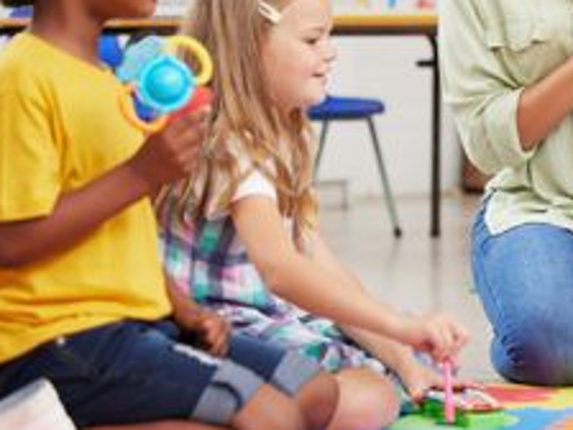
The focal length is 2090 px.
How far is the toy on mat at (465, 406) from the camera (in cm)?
281.2
